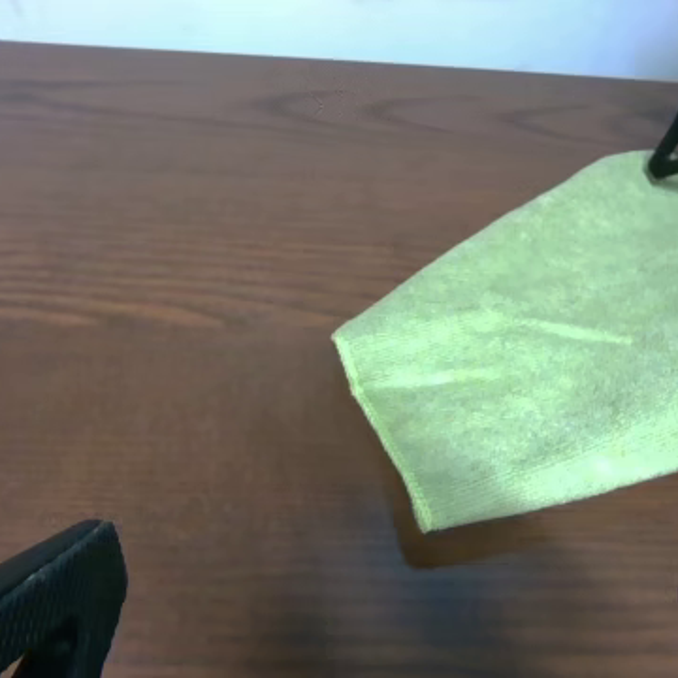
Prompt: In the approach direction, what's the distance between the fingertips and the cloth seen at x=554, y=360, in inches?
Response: 8.1

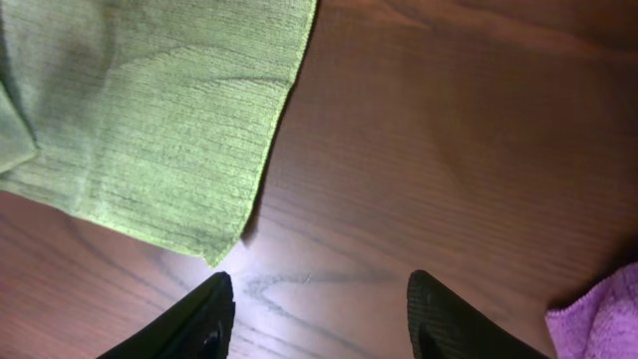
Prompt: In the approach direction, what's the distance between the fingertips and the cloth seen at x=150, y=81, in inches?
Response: 8.0

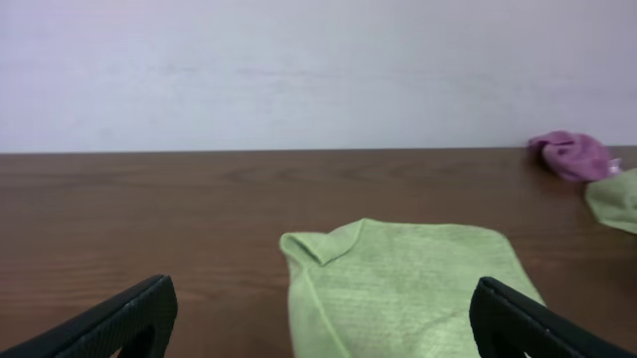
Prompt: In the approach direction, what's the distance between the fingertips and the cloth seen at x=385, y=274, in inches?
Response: 8.4

